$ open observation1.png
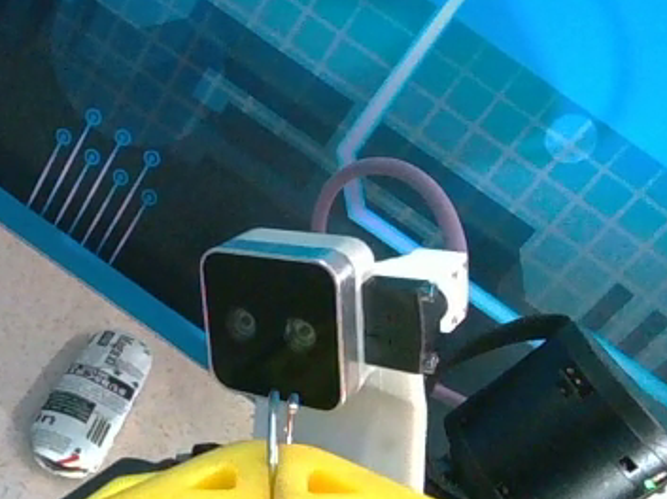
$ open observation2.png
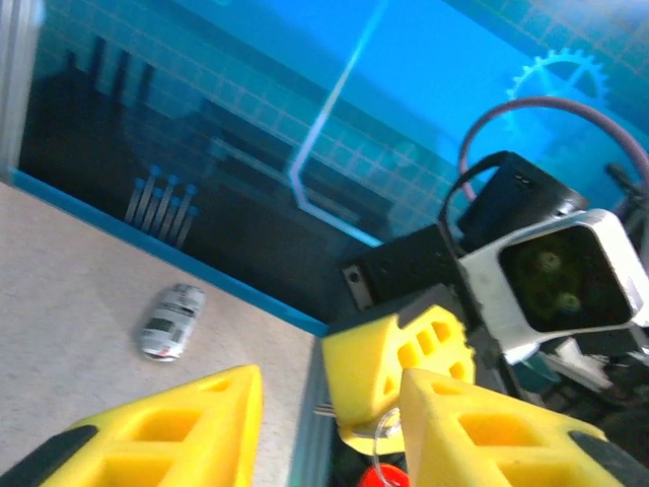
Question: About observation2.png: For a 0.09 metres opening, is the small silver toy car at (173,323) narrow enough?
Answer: yep

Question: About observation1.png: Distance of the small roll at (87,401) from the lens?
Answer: I'd estimate 0.573 metres.

